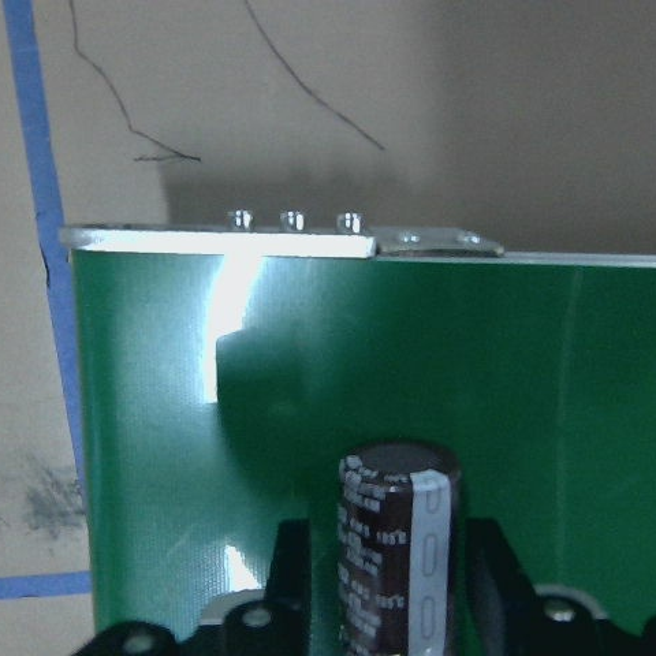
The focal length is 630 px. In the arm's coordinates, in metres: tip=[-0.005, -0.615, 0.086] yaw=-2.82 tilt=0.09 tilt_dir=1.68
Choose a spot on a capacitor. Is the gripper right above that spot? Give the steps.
Capacitor: at (398, 502)
Going straight down, the gripper lands at: (386, 557)
Offset right in the image ~ 0.003 m
Offset up in the image ~ 0.021 m
Image right, in the arm's axes = (cos(yaw), sin(yaw)) = (cos(-2.82), sin(-2.82)) = (-0.949, -0.316)
Image up, in the arm's axes = (-sin(yaw), cos(yaw)) = (0.316, -0.949)
Move = offset right * image right + offset up * image up = 0.003 * (-0.949, -0.316) + 0.021 * (0.316, -0.949) = (0.004, -0.021) m
Target = tip + move = (-0.005, -0.615) + (0.004, -0.021) = (-0.001, -0.636) m
Length of the move = sqrt(0.004**2 + (-0.021)**2) = 0.021 m
Lined up (within 0.02 m)? 0.021 >= 0.02, so no
